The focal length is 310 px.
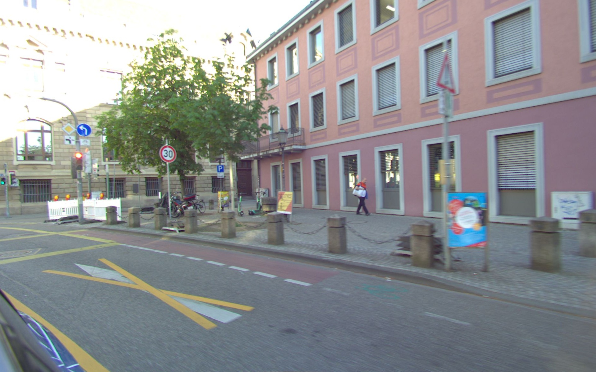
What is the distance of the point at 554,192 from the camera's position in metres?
8.83

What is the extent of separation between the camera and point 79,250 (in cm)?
842

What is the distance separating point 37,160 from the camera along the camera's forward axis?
100 feet

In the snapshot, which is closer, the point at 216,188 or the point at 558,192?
the point at 558,192

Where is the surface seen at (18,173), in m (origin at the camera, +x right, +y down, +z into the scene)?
(-21.60, -0.85, 24.38)

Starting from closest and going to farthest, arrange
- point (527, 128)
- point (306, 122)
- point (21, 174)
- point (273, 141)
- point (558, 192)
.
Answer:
point (558, 192) → point (527, 128) → point (306, 122) → point (273, 141) → point (21, 174)

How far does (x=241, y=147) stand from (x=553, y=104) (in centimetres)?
961

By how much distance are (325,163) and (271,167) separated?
19.2 ft

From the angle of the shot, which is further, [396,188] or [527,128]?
[396,188]

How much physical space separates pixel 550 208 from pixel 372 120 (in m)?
7.43

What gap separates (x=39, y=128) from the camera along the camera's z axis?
91.4 ft

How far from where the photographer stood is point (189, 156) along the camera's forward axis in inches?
654

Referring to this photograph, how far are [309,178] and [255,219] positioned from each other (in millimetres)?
4591

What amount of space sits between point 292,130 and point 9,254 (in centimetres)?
1494

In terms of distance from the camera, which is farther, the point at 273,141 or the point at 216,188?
the point at 216,188

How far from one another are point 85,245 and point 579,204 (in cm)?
1362

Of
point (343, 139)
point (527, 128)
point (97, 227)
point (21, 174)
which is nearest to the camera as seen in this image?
point (527, 128)

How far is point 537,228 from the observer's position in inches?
198

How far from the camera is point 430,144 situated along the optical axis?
11895 millimetres

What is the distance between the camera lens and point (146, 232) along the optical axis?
420 inches

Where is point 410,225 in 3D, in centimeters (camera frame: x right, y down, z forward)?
(406, 137, 1076)

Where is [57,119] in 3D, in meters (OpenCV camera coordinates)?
(-19.60, -5.29, 25.77)

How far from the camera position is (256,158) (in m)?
21.9
